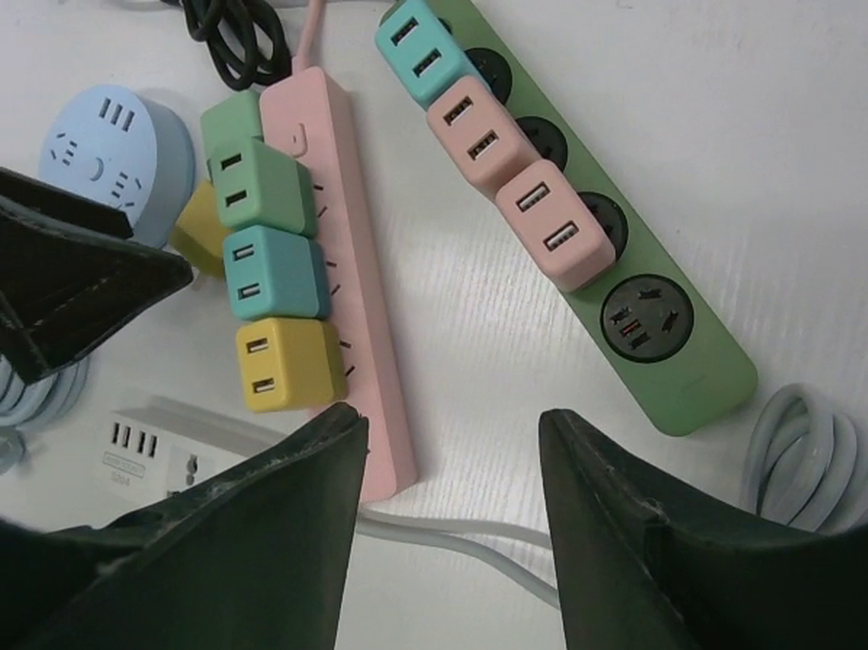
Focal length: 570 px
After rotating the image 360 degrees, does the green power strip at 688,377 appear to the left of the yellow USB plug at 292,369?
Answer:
no
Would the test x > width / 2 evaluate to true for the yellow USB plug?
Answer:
no
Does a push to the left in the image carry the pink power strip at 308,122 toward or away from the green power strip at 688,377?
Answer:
away from
